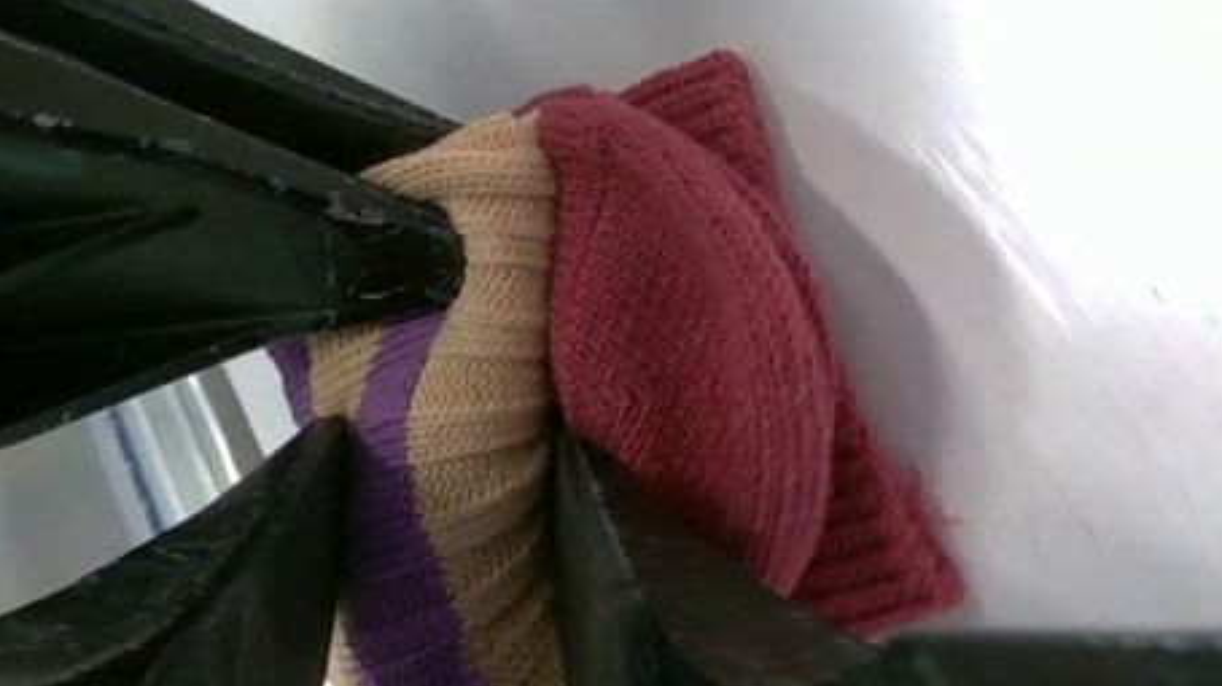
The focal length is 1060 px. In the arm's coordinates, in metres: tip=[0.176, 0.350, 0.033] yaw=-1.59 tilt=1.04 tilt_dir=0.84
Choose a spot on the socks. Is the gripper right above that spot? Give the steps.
Socks: at (658, 321)
Going straight down, the gripper lands at: (593, 405)
Offset right in the image: about 0.031 m
Offset up in the image: about 0.025 m
Image right, in the arm's axes = (cos(yaw), sin(yaw)) = (cos(-1.59), sin(-1.59)) = (-0.019, -1.000)
Image up, in the arm's axes = (-sin(yaw), cos(yaw)) = (1.000, -0.019)
Move = offset right * image right + offset up * image up = 0.031 * (-0.019, -1.000) + 0.025 * (1.000, -0.019) = (0.024, -0.031) m
Goal = tip + move = (0.176, 0.350) + (0.024, -0.031) = (0.200, 0.319) m
Distance to move = sqrt(0.024^2 + (-0.031)^2) = 0.039 m
Lined up (within 0.02 m)? 0.039 >= 0.02, so no
